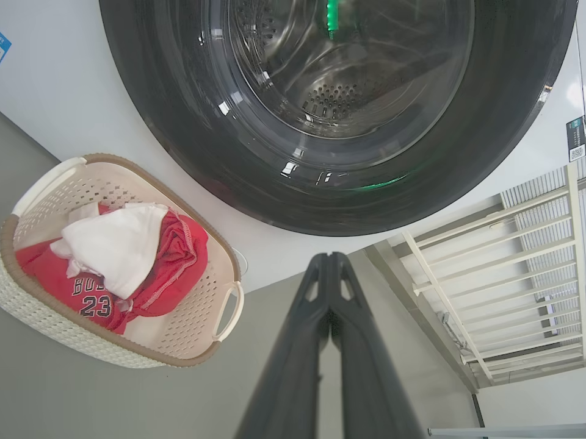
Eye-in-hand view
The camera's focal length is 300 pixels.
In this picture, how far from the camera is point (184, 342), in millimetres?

516 millimetres from the camera.

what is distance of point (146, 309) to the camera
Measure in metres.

It's roughly 0.474 metres from the lens.

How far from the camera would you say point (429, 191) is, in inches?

I'd say 16.3 inches.

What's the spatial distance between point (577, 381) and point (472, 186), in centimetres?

Close to 223.0 centimetres.

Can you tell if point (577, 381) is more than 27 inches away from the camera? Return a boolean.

true

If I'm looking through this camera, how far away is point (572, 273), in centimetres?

About 132.8 centimetres.

